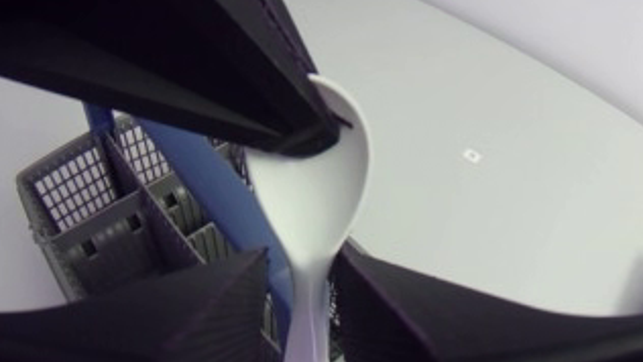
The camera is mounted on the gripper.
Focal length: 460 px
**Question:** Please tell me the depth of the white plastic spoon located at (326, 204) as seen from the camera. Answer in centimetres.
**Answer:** around 10.0cm

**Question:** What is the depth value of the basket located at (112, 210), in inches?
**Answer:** around 10.7in

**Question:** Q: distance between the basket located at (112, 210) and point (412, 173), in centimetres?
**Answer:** around 29.3cm

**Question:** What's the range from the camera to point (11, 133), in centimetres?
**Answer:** around 44.4cm

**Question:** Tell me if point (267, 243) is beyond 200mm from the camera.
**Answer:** no

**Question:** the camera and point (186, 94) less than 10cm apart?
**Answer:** yes

